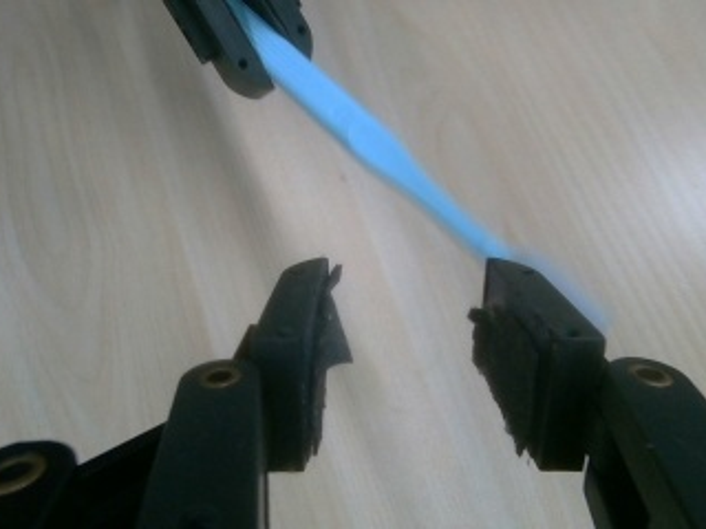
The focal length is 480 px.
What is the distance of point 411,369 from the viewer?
0.210 meters

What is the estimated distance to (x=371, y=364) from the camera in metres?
0.207

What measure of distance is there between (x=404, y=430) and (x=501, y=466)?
0.046m

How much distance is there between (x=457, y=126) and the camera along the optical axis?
0.247 meters

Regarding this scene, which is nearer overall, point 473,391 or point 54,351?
point 54,351

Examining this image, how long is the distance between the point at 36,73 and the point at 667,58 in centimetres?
34.3

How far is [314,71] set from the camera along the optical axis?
0.147 meters

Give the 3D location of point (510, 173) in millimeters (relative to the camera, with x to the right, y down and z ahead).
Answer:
(81, -47, 245)

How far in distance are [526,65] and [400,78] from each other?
76mm

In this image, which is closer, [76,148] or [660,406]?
[660,406]

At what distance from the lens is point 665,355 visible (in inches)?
9.23

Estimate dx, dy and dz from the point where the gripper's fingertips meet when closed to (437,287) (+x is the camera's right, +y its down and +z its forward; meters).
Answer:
(0.028, 0.004, 0.110)

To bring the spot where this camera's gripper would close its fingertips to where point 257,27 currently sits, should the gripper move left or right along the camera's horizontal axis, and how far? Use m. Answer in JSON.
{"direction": "left", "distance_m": 0.042}

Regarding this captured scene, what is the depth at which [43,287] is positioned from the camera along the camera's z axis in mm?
192

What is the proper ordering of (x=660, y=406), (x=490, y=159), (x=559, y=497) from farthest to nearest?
(x=490, y=159), (x=559, y=497), (x=660, y=406)

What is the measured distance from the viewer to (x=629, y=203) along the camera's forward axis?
0.254m

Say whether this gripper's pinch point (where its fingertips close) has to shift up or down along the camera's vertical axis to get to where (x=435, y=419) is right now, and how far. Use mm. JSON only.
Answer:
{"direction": "down", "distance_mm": 61}

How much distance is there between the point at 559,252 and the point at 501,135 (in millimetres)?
68

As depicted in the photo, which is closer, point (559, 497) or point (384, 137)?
point (384, 137)

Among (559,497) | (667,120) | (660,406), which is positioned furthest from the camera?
(667,120)

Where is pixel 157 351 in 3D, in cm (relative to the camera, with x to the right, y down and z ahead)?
(-7.8, 3.5, 19.3)

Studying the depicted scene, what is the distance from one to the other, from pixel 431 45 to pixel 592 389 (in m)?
0.230

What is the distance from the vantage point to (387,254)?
22.2 centimetres

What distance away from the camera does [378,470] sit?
196 millimetres

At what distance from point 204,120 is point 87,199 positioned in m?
0.062

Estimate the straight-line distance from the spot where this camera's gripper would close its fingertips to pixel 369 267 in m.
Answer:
0.106

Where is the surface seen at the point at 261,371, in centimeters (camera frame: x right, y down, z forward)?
(-1.4, 1.6, 7.3)
